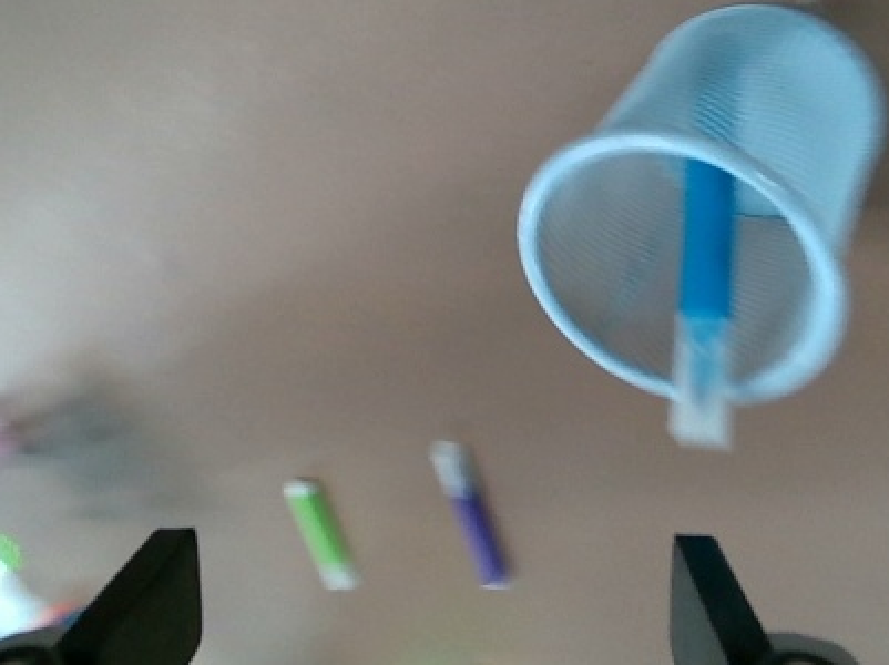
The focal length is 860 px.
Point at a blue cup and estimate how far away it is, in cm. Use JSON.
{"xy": [783, 134], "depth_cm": 28.9}
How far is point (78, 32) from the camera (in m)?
0.463
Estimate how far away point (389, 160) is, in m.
0.408
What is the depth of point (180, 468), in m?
0.755
